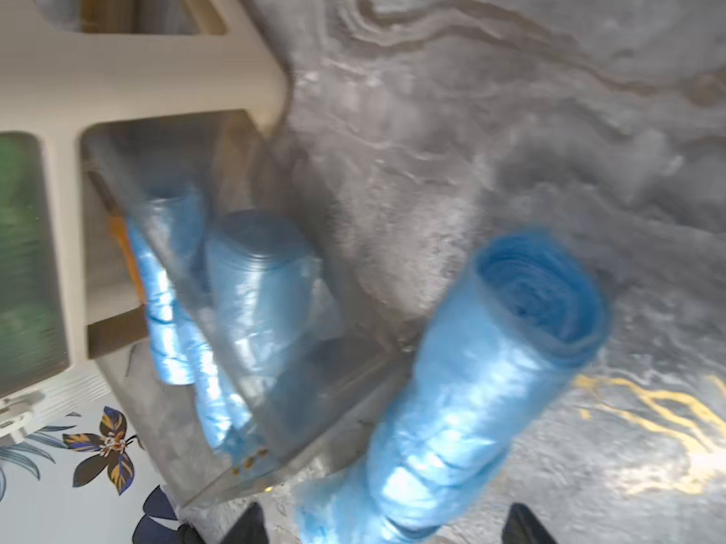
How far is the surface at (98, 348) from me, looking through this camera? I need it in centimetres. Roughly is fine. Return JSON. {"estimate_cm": 27}
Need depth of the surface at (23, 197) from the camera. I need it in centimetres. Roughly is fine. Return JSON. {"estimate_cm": 15}
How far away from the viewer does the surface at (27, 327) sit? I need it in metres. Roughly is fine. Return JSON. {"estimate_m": 0.21}
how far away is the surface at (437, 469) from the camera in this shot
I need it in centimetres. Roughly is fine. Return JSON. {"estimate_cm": 13}
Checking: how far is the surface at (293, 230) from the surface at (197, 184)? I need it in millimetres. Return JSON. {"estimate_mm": 35}
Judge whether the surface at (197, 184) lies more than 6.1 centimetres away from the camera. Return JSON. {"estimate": true}
